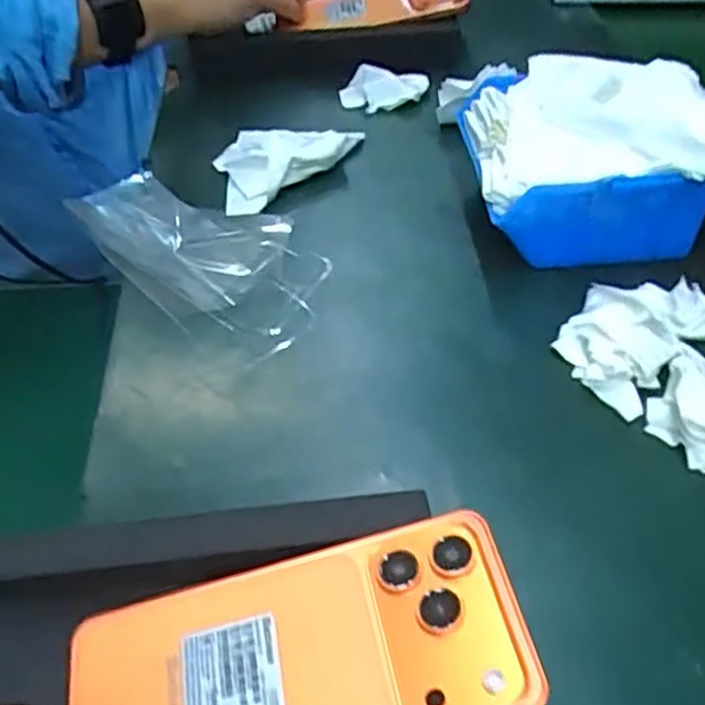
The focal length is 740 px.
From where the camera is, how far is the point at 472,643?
25.2cm

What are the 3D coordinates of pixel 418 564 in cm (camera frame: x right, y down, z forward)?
(2.4, 7.8, 27.3)

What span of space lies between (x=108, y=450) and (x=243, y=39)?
13.31 inches

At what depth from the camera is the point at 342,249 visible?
0.461 metres

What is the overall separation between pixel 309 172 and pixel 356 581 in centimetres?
30.2

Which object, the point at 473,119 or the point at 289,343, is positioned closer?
the point at 289,343

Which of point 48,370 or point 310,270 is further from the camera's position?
point 48,370

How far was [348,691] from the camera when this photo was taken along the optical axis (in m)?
0.250

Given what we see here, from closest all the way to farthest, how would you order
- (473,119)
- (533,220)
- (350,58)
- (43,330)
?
(533,220) → (473,119) → (350,58) → (43,330)

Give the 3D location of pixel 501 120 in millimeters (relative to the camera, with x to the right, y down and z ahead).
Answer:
(87, -136, 431)

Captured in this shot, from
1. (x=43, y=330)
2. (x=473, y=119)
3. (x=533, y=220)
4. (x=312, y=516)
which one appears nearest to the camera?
(x=312, y=516)

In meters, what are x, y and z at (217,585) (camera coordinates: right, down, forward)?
(-0.052, 0.091, 0.286)

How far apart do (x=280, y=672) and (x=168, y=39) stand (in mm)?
481

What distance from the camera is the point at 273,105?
546 mm

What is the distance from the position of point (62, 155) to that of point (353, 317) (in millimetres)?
477

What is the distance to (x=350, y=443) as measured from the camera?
38.2cm

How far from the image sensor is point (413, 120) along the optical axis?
0.548 m

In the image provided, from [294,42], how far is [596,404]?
0.360 meters

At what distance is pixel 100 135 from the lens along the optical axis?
78.5cm

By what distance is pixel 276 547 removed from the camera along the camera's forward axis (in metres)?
0.292

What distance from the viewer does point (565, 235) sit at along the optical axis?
417 millimetres

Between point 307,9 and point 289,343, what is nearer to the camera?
point 289,343

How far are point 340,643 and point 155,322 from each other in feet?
0.674
